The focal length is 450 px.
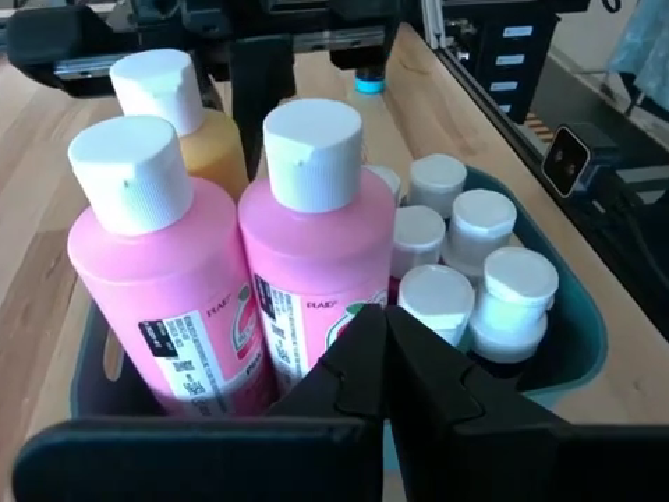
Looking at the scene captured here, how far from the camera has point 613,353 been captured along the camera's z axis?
25.6 centimetres

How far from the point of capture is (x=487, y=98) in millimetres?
481

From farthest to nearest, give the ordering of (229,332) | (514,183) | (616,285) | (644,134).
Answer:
(644,134), (514,183), (616,285), (229,332)

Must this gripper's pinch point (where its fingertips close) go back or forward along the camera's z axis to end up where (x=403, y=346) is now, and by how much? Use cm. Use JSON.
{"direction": "back", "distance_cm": 2.8}

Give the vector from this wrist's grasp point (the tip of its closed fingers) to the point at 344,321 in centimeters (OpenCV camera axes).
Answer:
(-0.8, 0.1, 2.8)

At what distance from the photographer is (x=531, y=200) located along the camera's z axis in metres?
0.359

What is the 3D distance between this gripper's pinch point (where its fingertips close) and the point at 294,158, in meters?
0.049

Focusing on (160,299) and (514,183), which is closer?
(160,299)

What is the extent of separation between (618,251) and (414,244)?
208 millimetres

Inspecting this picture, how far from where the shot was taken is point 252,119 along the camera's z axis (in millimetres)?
226

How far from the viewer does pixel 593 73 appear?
265.6 cm

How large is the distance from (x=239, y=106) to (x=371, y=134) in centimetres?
23.2

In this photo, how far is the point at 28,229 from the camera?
0.345 metres

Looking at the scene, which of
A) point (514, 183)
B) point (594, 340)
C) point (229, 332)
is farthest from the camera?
point (514, 183)

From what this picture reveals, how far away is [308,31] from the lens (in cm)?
23.1

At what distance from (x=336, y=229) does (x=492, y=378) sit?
65 millimetres

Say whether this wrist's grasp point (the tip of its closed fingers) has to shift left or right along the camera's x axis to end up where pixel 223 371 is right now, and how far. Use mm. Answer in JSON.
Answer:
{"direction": "left", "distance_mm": 46}

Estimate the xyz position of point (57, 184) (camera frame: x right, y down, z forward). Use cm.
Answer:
(-23.7, -5.7, 38.6)

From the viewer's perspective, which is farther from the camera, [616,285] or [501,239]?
[616,285]

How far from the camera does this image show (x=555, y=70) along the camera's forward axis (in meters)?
2.759

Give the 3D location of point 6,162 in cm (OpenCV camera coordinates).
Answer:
(-30.0, -8.1, 41.2)

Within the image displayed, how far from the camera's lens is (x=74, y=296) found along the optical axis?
0.296 meters

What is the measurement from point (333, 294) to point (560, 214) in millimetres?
282

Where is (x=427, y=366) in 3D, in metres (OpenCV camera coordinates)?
(0.015, 0.019, 0.073)

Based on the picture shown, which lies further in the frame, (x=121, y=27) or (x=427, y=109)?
(x=427, y=109)

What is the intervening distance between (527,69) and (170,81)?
74.8 cm

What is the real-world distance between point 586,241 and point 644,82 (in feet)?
8.072
